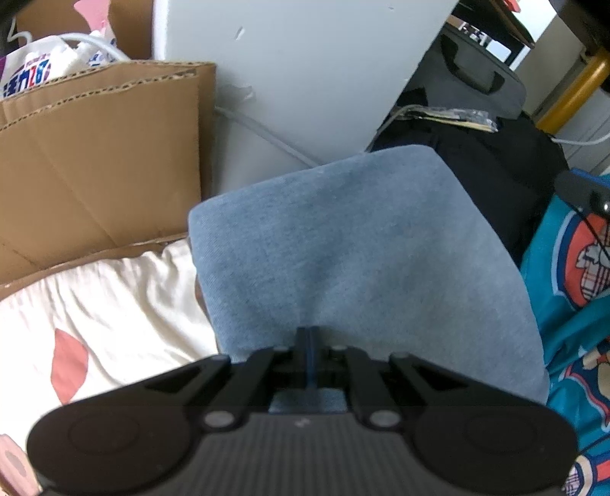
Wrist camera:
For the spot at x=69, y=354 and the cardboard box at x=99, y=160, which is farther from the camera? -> The spot at x=69, y=354
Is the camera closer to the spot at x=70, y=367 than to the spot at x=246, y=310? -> No
